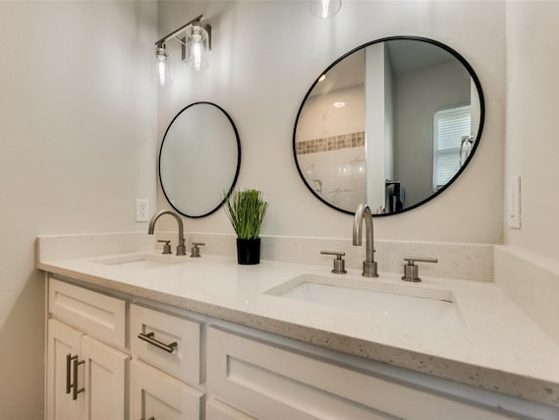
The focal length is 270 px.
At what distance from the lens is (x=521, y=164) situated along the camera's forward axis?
670 mm

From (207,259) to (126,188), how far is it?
618 mm

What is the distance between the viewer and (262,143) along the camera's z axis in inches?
47.5

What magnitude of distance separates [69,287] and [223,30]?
4.34 feet

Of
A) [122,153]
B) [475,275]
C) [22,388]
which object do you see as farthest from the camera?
[122,153]

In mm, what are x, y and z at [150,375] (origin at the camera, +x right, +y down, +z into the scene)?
(-330, 422, 673)

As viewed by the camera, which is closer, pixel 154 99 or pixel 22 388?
pixel 22 388

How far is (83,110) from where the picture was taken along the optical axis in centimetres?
119

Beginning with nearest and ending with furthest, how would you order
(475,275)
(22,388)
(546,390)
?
(546,390) < (475,275) < (22,388)

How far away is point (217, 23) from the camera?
135 cm

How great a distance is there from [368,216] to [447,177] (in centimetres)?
28

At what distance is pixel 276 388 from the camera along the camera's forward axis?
1.66 ft

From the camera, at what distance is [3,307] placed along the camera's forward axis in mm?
958

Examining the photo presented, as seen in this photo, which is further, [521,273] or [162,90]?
[162,90]

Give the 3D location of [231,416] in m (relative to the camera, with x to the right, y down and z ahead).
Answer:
(-0.10, 0.42, 0.54)

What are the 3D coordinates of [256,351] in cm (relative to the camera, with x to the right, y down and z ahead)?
(-5, 27, 52)

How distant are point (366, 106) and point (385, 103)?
62 millimetres

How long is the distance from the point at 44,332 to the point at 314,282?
3.67ft

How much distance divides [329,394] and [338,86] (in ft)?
3.20

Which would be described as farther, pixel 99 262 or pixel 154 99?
pixel 154 99

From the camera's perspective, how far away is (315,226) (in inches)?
42.1

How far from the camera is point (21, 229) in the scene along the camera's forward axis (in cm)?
100

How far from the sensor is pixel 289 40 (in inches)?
45.1
